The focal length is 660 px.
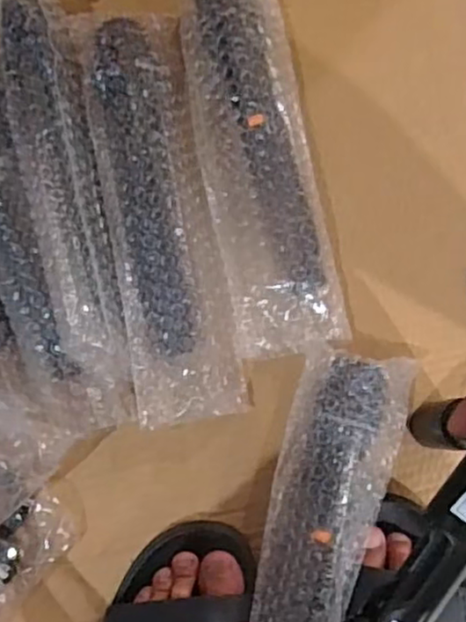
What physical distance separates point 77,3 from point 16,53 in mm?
96

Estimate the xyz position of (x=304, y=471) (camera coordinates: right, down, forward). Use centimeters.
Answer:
(4.7, 10.6, 42.9)

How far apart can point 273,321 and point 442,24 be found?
0.278m

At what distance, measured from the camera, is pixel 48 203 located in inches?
17.82

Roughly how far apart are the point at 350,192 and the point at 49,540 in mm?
338

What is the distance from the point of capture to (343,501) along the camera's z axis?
414 mm

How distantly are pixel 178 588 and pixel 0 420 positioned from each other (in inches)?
6.35

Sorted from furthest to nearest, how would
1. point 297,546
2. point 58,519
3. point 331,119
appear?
1. point 331,119
2. point 58,519
3. point 297,546

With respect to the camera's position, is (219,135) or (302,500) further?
(219,135)

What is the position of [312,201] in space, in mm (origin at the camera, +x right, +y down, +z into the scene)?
(57, -78, 480)

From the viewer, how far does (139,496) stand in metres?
0.475

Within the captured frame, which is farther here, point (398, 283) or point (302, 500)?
point (398, 283)

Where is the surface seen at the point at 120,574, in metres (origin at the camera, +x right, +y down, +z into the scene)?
(-0.081, 0.189, 0.463)

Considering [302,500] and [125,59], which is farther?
[125,59]

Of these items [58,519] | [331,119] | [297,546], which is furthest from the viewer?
[331,119]

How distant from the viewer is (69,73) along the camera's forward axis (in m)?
0.495

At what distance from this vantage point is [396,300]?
1.643 ft

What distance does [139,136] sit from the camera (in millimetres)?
478

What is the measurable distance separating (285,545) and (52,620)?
17.8cm

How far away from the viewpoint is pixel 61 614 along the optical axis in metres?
0.460

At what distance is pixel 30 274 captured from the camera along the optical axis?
45.8 cm

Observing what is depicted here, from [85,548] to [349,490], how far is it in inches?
7.66

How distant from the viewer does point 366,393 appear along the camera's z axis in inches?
17.05
